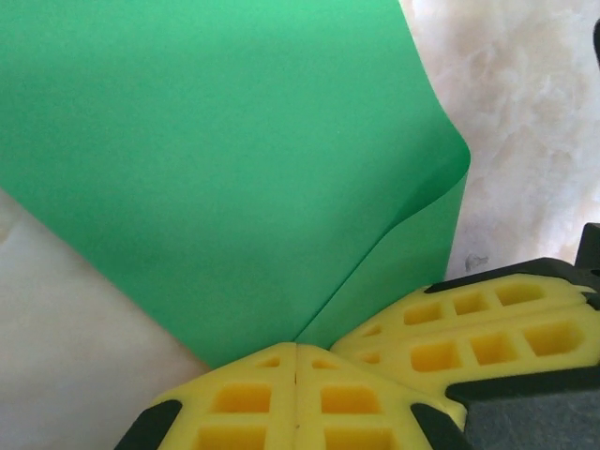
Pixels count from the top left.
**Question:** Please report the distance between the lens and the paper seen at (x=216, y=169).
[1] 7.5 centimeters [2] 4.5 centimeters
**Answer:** 1

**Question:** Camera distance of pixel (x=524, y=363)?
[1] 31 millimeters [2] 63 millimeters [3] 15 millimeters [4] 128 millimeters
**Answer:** 2

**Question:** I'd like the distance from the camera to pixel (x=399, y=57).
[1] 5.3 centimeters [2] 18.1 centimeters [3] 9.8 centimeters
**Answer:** 3

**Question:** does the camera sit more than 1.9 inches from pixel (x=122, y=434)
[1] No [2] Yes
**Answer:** 2

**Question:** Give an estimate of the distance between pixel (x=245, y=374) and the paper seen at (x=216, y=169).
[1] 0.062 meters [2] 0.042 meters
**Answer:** 2

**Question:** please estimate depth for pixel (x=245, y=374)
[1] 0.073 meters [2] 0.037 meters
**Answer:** 1

